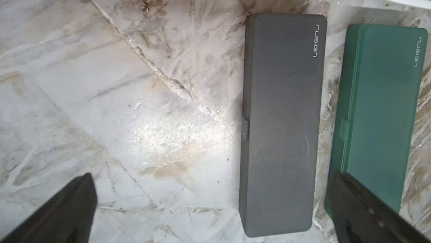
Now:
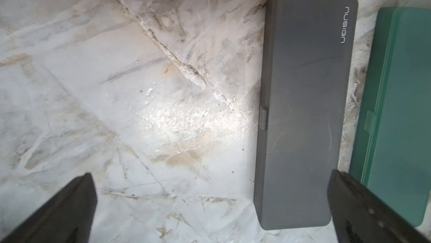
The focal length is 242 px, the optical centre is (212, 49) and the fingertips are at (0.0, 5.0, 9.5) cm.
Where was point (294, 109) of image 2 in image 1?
[274, 119]
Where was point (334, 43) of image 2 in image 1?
[307, 57]
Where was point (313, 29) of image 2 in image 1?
[287, 45]
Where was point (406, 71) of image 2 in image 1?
[374, 81]
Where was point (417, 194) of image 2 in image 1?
[391, 197]
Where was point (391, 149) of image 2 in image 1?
[364, 155]
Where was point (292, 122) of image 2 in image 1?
[272, 132]
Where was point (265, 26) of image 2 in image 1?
[246, 42]
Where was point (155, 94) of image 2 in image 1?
[142, 108]
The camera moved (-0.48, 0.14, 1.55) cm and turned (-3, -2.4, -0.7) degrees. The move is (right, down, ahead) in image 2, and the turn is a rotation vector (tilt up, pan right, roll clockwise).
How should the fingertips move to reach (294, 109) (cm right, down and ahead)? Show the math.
Same point in image 1: (274, 119)
Lens distortion: small
Without the rotation = (274, 119) rotated by (3, 2.4, 0.7) degrees = (283, 107)
Parallax in x = 283 − 294 = -11 px
Pixels from centre = 283 − 212 = 71 px
Depth = (focal length × move right − pixels from centre × move ahead) ÷ parallax = (242 × (-0.48) − 71 × 1.55) ÷ (-11) = (-116.16 − 110.05) ÷ (-11) = -226.21 ÷ (-11) = 20.6 cm
Right of the camera ≈ 7.0 cm
Down from the camera ≈ 4.7 cm
From the fingertips = (right, down, depth) − fingertips = (7.0, 4.7, 20.6) − (0.0, 5.0, 9.5) = (7.0, -0.3, 11.1) cm
If I closed now, would that point be between the fingertips? no
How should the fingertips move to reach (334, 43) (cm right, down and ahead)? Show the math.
Same point in image 1: (307, 57)
Lens distortion: small
Without the rotation = (307, 57) rotated by (3, 2.4, 0.7) degrees = (319, 46)
Parallax in x = 319 − 334 = -15 px
Pixels from centre = 319 − 212 = 107 px
Depth = (focal length × move right − pixels from centre × move ahead) ÷ parallax = (242 × (-0.48) − 107 × 1.55) ÷ (-15) = (-116.16 − 165.85) ÷ (-15) = -282.01 ÷ (-15) = 18.8 cm
Right of the camera = (x − centre x) × depth ÷ focal length = (334 − 212) × 18.8 ÷ 242 = 9.5 cm
Down from the camera = (y − centre y) × depth ÷ focal length = (43 − 49) × 18.8 ÷ 242 = -0.5 cm
From the fingertips = (right, down, depth) − fingertips = (9.5, -0.5, 18.8) − (0.0, 5.0, 9.5) = (9.5, -5.5, 9.3) cm
If I closed now, would that point be between the fingertips? no
